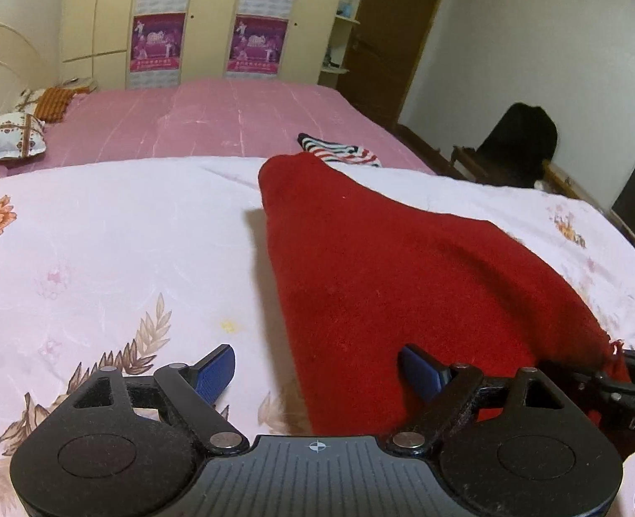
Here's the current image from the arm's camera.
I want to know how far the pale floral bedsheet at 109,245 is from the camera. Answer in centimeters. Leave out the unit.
22.2
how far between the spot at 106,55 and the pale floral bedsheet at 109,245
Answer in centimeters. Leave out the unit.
237.9
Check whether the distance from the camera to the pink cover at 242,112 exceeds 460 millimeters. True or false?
True.
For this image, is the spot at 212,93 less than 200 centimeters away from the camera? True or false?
True.
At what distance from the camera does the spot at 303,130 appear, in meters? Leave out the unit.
1.068
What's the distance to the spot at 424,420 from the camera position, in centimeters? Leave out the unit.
6.8
